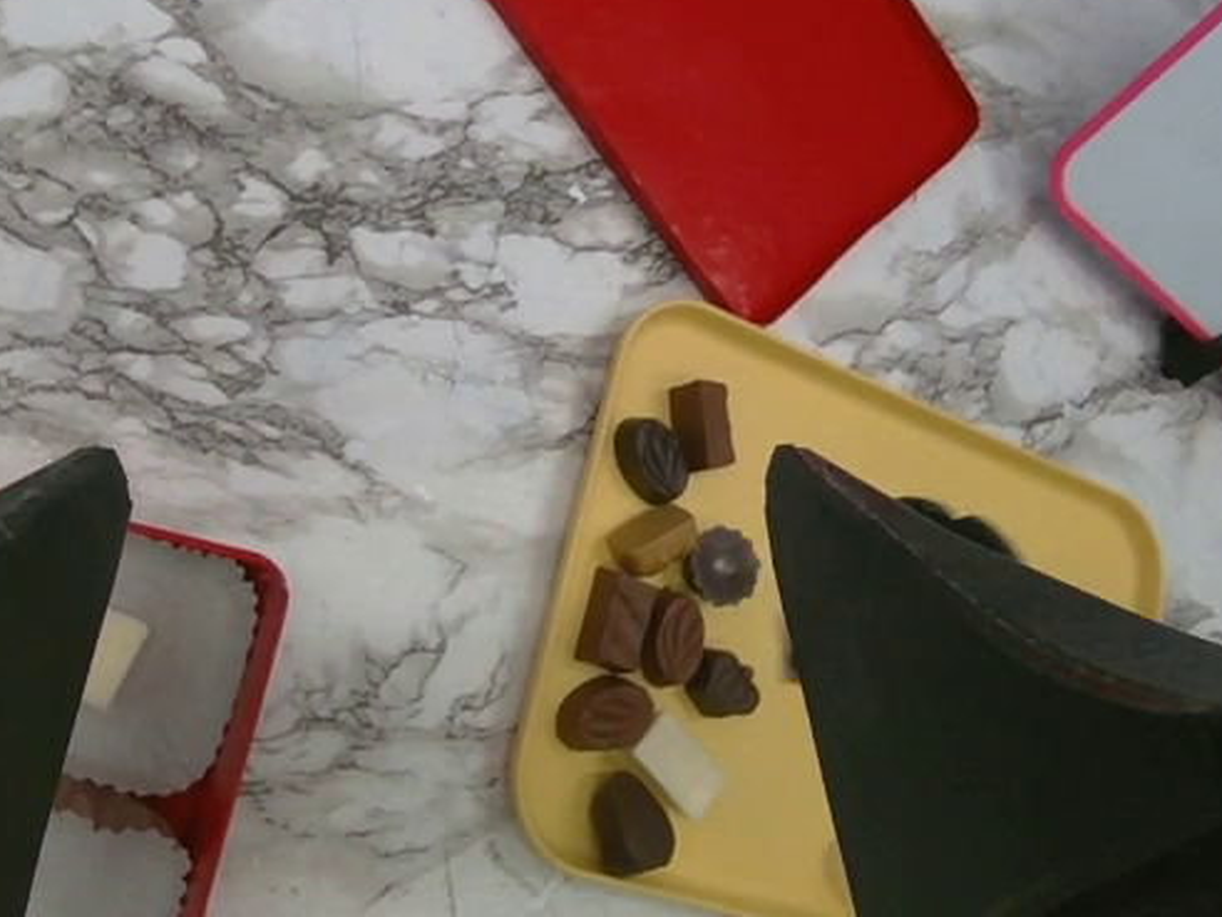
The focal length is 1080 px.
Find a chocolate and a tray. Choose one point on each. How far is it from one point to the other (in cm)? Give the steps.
Chocolate: at (649, 451), depth ≈ 41.3 cm
Tray: at (758, 866), depth ≈ 40.9 cm
Gap across the image ≈ 16.4 cm
Depth gap = 41.3 - 40.9 = 0.4 cm
Distance = √(gap across the image² + depth gap²) = √(16.4² + 0.4²) = 16.4 cm
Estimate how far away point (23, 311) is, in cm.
35.3
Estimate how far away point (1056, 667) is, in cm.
7.5
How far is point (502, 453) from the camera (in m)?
0.408
